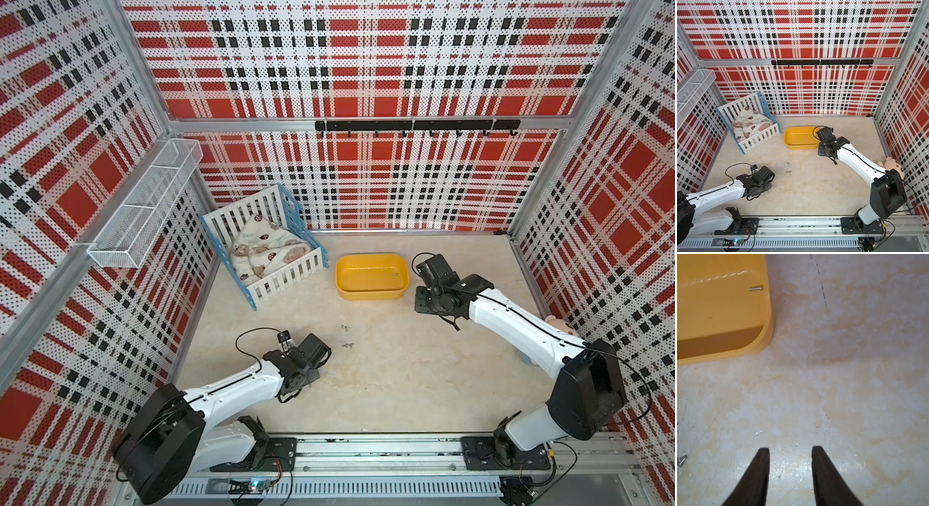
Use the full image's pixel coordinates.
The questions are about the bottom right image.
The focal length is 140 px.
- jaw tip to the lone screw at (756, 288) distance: 10 in
